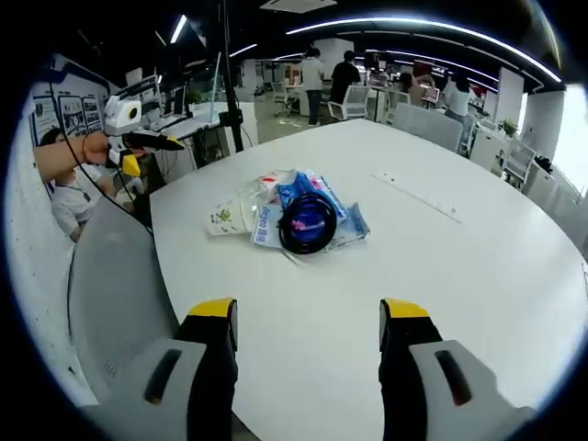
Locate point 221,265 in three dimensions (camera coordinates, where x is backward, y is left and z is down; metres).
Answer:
(-0.312, 0.143, 0.087)

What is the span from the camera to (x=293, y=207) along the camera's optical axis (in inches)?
14.29

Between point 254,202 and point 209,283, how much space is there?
185 millimetres

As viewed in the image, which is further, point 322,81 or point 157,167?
point 322,81

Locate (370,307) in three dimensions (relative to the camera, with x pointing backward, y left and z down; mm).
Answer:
(-247, -98, 133)

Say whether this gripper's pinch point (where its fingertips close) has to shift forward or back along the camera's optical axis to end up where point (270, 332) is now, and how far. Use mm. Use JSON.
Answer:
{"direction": "forward", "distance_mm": 98}

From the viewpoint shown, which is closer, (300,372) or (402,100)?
(300,372)

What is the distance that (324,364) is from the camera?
190 millimetres

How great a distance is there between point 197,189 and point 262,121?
4013 mm

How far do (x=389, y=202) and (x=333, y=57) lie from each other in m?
5.313

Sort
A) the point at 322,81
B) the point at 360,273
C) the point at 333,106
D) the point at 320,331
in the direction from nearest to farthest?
the point at 320,331
the point at 360,273
the point at 333,106
the point at 322,81

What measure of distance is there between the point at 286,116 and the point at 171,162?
11.209ft

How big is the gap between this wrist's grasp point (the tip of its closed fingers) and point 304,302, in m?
0.151

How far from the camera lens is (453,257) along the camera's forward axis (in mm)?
292

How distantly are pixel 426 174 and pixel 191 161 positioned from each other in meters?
1.896

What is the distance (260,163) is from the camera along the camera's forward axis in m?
0.597

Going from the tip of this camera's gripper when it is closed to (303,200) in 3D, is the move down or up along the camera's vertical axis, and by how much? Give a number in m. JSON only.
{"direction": "up", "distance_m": 0.082}

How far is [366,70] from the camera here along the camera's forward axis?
2737 mm

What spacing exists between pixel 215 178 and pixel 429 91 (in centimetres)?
342.7

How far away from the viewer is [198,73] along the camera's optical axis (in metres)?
3.505

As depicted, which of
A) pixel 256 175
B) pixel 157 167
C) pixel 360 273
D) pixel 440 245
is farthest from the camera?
pixel 157 167

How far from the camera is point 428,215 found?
15.22 inches

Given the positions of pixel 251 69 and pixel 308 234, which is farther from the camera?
pixel 251 69

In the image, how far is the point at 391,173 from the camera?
0.536m

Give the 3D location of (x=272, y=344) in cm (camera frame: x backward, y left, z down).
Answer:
(-21.3, 4.1, 17.0)

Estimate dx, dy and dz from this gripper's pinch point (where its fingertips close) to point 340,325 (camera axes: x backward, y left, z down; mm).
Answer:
(-102, -39, 95)

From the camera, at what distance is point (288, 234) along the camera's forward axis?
0.339 meters
